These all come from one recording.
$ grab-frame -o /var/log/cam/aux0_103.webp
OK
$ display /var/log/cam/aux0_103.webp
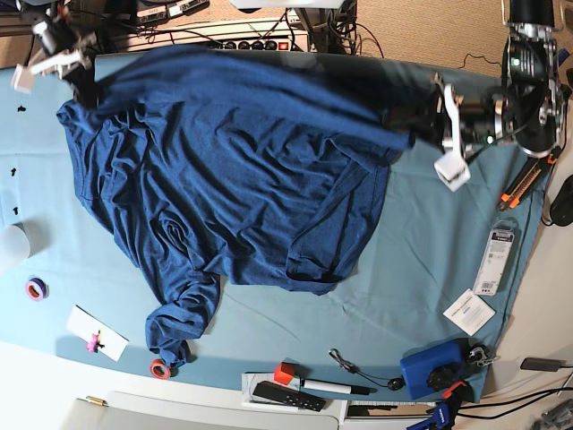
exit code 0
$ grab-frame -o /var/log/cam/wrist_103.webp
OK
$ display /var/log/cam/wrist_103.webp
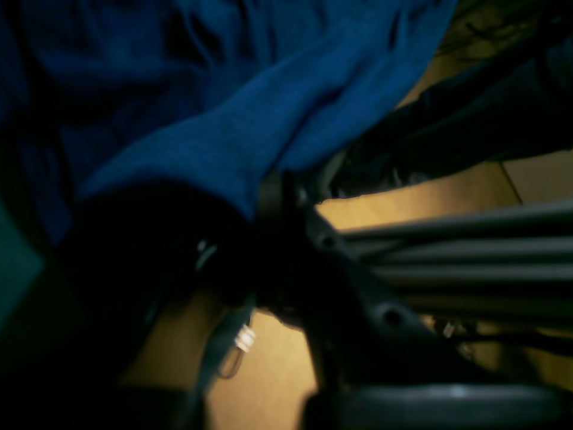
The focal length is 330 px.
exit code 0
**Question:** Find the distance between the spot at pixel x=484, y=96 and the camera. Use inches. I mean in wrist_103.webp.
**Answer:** 32.7 in.

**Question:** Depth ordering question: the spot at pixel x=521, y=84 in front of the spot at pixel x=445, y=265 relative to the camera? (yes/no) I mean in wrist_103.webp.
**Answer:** No.

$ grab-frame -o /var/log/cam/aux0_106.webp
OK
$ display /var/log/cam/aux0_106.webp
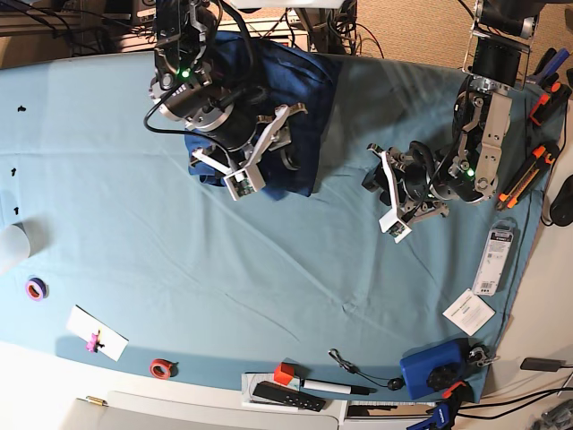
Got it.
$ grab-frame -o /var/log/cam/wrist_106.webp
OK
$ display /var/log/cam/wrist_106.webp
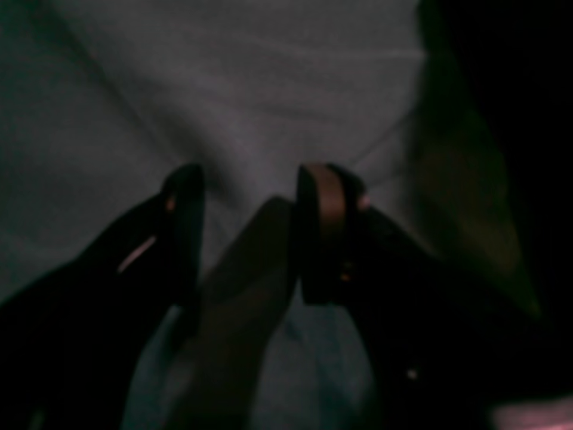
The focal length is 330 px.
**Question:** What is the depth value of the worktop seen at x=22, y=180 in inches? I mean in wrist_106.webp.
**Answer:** 3.8 in.

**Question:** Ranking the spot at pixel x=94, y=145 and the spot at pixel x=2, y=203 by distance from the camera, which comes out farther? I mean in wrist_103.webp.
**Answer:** The spot at pixel x=94, y=145.

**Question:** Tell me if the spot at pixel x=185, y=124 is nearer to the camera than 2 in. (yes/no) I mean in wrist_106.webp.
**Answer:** No.

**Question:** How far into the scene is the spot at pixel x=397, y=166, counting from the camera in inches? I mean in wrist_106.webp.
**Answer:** 5.0 in.

